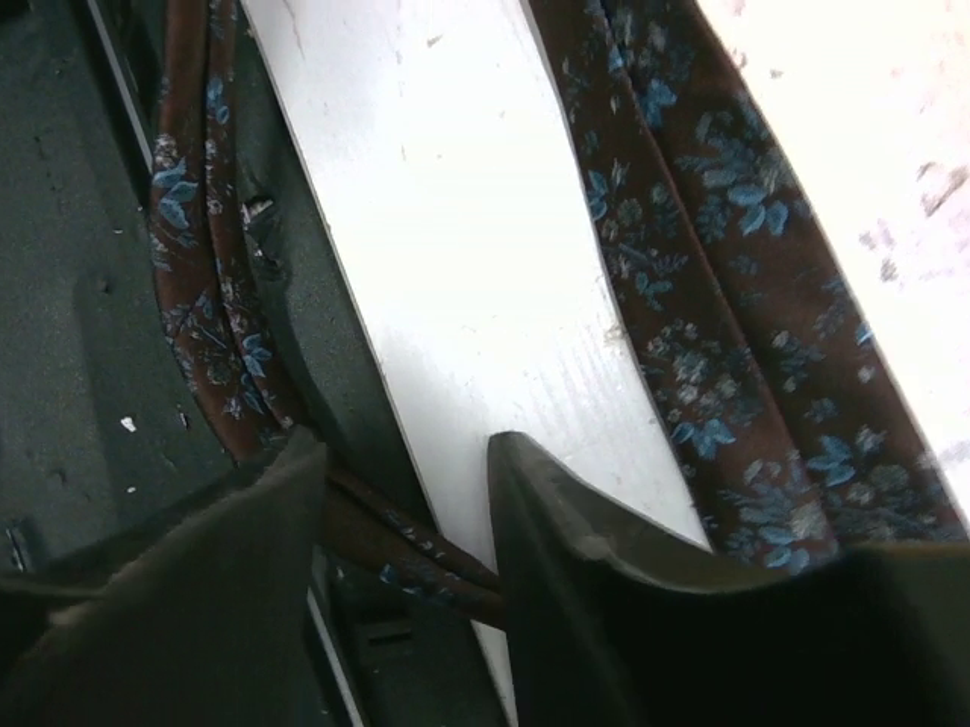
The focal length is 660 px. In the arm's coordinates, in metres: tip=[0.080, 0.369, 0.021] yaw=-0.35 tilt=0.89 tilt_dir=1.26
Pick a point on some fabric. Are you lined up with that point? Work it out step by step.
Fabric: pixel (807, 462)
Where the gripper would land if lowered vertically: (406, 436)
Gap right in the picture ~ 0.098 m
Gap up in the picture ~ -0.005 m
Picture right, in the arm's axes = (cos(yaw), sin(yaw)) = (cos(-0.35), sin(-0.35)) = (0.939, -0.343)
Picture up, in the arm's axes = (-sin(yaw), cos(yaw)) = (0.343, 0.939)
Move = gap right * picture right + gap up * picture up = 0.098 * (0.939, -0.343) + (-0.005) * (0.343, 0.939) = (0.090, -0.038) m
New position = tip + move = (0.080, 0.369) + (0.090, -0.038) = (0.170, 0.331) m
Length of the move = sqrt(0.090**2 + (-0.038)**2) = 0.098 m
Lined up (within 0.02 m)? 0.098 >= 0.02, so no
